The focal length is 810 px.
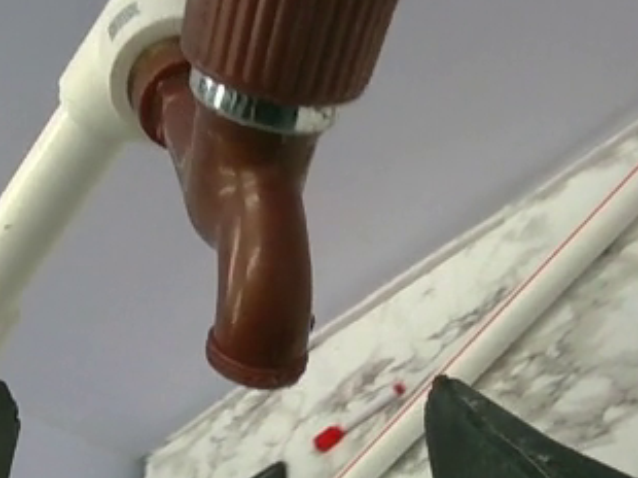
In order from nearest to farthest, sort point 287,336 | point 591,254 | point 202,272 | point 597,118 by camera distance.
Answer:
point 287,336 → point 591,254 → point 597,118 → point 202,272

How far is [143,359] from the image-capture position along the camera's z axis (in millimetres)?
894

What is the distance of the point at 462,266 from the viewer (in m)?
0.704

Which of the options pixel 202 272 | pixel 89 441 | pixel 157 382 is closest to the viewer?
pixel 202 272

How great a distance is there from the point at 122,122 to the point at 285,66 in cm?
10.5

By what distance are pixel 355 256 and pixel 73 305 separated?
305 millimetres

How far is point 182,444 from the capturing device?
37.49 inches

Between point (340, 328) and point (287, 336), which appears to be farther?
point (340, 328)

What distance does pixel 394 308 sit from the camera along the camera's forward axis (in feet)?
2.472

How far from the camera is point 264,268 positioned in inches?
5.81

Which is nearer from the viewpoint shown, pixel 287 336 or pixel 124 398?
pixel 287 336

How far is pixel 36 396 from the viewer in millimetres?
959

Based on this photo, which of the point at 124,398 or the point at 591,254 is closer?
the point at 591,254

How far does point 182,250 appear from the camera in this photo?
2.511 feet

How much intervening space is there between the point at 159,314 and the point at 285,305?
709 mm

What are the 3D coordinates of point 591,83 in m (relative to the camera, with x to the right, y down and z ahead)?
(0.199, -0.113, 0.621)

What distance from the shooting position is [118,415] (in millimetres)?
978

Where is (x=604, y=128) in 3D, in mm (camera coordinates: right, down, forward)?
(216, -83, 644)

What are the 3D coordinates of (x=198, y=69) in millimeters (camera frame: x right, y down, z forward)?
(-22, -30, 147)

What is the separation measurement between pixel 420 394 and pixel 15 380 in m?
0.531

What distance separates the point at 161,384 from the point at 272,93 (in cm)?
82.6

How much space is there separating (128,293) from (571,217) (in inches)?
17.01

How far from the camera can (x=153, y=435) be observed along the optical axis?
3.294 ft
